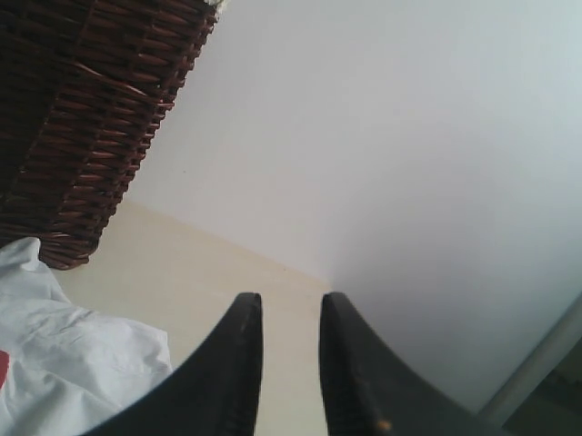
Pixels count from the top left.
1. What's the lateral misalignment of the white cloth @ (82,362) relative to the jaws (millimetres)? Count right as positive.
-169
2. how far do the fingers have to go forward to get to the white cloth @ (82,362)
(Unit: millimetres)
202
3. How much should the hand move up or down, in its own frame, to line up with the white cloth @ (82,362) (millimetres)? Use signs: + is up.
-180
